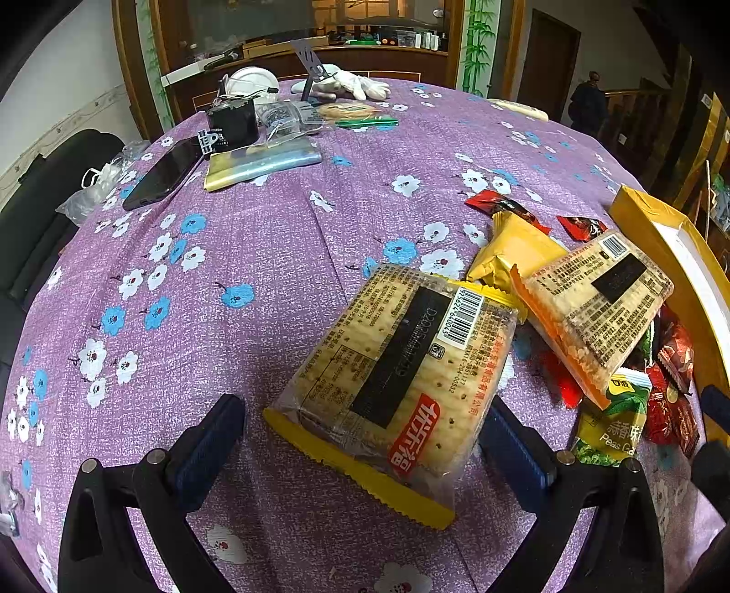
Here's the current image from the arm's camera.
how much further back is the foil bag at pixel 265,160 compared to the spot at 573,273
Give it in m. Roughly is fine. Reply in plain English. It may not be in the frame, in which case answer "unknown".
=> 0.12 metres, approximately.
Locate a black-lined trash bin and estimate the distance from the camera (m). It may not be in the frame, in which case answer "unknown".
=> unknown
What's the camera's distance to the spot at 388,262? Give it in m. Roughly is fine. Reply in plain English.
=> That's 0.15 metres.
hey which is further back, the spot at 172,138 or the spot at 143,245
Reply in plain English.
=> Farther: the spot at 172,138
Where in the image do you see an orange cracker pack, and how far from the camera (in m)? It may not be in the frame, in which case answer "unknown".
=> 598,310, 0.09 metres
The spot at 314,503 and the phone: which is further from the camera? Reply in plain English. It may not be in the frame, in which case answer "unknown".
=> The phone is deeper.
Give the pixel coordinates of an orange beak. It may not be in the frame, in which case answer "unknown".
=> unknown
